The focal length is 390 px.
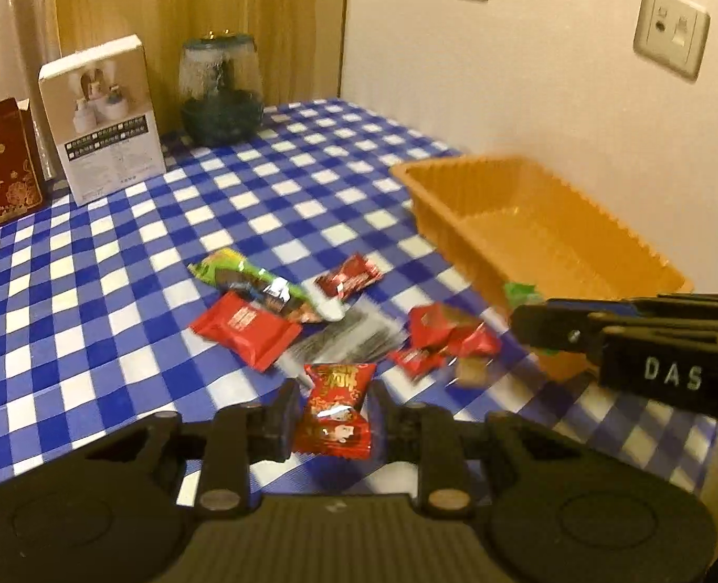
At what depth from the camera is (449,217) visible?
1.023 ft

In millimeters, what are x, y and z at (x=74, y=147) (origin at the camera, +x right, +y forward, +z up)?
(-339, 356, 175)

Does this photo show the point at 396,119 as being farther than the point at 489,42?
Yes

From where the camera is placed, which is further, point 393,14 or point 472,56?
point 393,14

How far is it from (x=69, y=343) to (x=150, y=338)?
77 millimetres

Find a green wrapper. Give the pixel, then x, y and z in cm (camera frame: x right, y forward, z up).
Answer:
(251, 281), at (-8.1, 29.0, 0.8)

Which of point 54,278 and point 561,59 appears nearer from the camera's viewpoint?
point 54,278

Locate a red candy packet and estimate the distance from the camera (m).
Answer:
[336,415], 0.141 m

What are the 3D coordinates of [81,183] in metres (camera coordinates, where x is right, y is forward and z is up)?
(-0.348, 0.389, 0.137)

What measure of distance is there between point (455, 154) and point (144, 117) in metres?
0.446

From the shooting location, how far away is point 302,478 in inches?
8.38

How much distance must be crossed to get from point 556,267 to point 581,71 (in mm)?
252

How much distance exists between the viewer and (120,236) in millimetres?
364

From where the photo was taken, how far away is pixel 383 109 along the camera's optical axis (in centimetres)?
66.7

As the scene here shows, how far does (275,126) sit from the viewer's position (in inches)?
23.43

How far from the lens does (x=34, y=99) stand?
14.24 inches

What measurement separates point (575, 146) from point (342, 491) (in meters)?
0.471

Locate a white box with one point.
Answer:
[102,118]

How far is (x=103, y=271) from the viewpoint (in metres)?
0.324

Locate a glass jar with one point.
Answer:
(222, 95)

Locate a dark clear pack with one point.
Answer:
(346, 336)

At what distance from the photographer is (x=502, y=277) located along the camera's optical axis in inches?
10.64

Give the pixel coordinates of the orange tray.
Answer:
[545,229]
